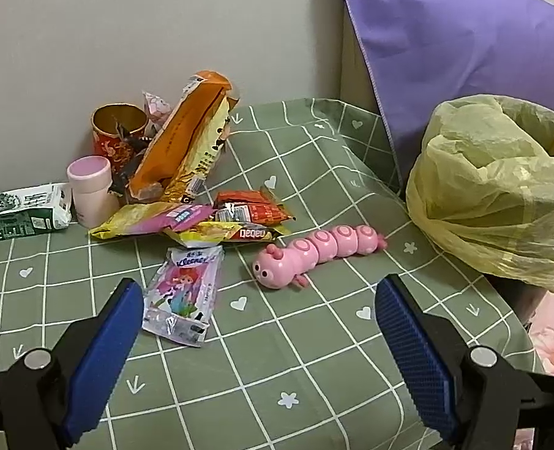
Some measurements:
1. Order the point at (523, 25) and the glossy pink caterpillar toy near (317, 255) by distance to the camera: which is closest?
the glossy pink caterpillar toy near (317, 255)
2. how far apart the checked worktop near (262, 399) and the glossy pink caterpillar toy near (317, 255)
14.6 cm
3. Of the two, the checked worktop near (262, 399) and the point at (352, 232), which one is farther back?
the point at (352, 232)
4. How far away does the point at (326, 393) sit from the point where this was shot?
25.0 cm
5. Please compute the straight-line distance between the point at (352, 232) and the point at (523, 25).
51.5 cm
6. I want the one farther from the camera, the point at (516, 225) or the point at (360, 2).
the point at (360, 2)
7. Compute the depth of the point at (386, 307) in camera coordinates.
10.9 cm
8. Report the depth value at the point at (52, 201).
36.6 cm
